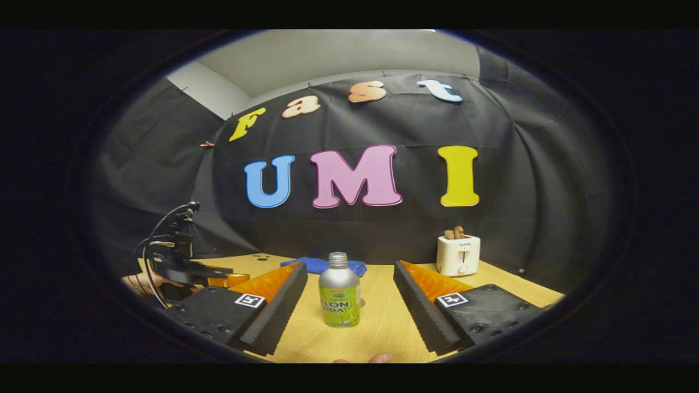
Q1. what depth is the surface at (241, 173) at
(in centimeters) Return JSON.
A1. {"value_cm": 83.5}

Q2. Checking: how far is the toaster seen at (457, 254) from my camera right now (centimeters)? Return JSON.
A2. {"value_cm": 44.3}

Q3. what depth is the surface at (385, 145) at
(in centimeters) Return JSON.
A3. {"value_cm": 67.3}

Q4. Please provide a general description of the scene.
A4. The photo shows a wooden table viewed through a wide-angle lens, with two gripper jaws reaching in from either side of a metallic bottle that has a green label. A white toaster and a blue cloth rest farther back on the table. Behind them, large colourful letters are mounted on a black fabric backdrop.

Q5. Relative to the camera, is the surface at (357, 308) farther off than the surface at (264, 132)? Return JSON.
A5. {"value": false}

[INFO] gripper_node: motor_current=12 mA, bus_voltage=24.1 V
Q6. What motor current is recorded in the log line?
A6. The recorded motor current is 12 mA.

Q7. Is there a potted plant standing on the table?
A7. No, there is no potted plant on the table.

